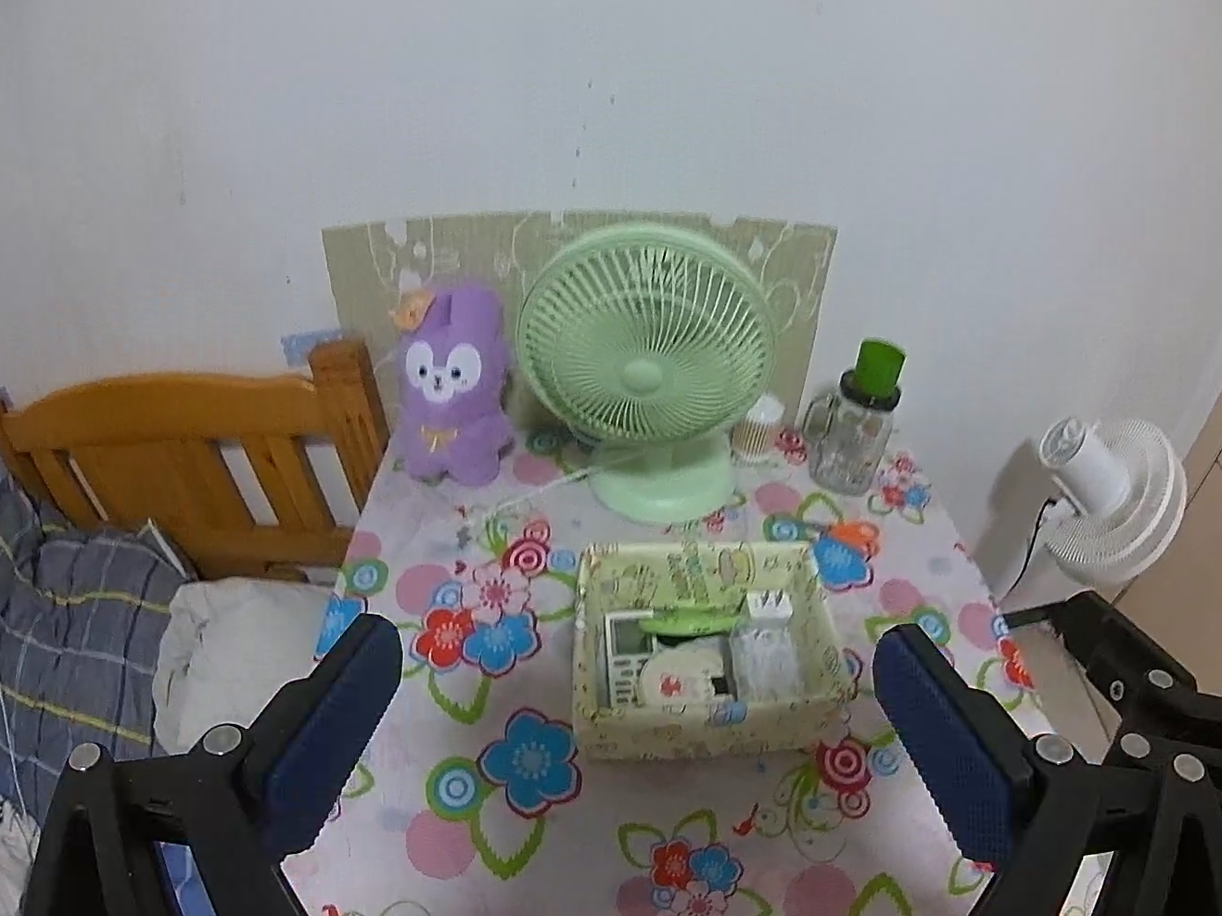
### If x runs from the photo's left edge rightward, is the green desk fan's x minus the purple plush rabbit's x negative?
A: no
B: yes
A: no

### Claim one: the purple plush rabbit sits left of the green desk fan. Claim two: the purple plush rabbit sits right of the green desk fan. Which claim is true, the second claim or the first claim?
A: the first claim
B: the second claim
A: the first claim

